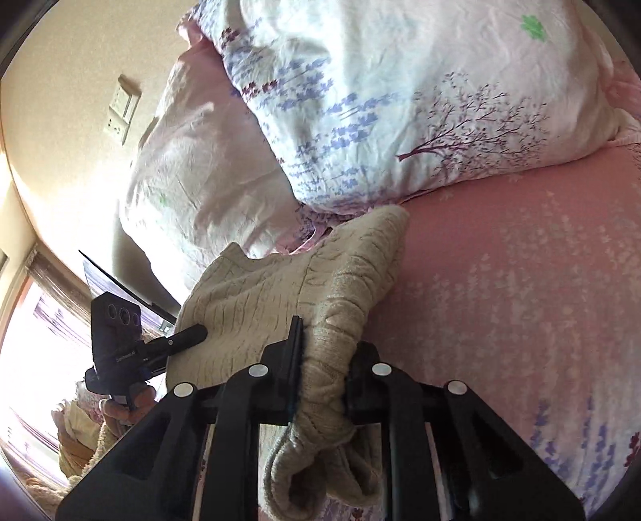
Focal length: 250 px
The pillow at [400, 100] and the pink sheet at [521, 301]: which is further from the camera?
the pillow
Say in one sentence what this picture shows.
A black gripper is at a beige knitted garment on a pink bed with floral pillows, while a hand holds another black device nearby.
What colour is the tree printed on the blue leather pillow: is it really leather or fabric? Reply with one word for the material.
Fabric
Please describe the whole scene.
The view is tilted and shows a bed with a pink patterned sheet and pale pillows printed with flowers and a tree. A beige knitted garment lies in front of a black two-jawed gripper, and a hand at the left holds another black device. Behind the bed is a beige wall with a switch or outlet plate, and a bright window with curtains is at the left.
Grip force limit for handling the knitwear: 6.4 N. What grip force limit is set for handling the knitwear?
The grip force limit is 6.4 N.
